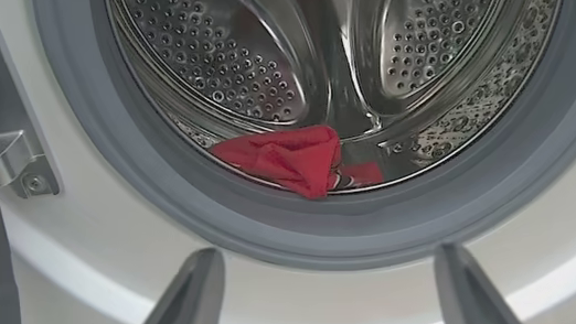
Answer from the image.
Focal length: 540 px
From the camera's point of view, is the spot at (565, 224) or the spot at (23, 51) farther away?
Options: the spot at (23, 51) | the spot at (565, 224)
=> the spot at (565, 224)
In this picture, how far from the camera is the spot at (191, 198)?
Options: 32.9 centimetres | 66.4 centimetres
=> 32.9 centimetres
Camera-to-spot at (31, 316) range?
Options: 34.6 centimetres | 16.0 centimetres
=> 34.6 centimetres
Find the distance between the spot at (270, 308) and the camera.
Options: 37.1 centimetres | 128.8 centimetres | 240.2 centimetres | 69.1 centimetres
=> 37.1 centimetres
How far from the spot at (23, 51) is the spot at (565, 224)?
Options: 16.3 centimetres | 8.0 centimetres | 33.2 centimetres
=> 33.2 centimetres
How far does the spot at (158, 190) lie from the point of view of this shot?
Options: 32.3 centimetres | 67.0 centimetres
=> 32.3 centimetres
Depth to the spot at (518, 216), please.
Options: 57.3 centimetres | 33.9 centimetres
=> 33.9 centimetres
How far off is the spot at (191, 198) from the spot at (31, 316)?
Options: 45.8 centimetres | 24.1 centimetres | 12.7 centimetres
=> 12.7 centimetres
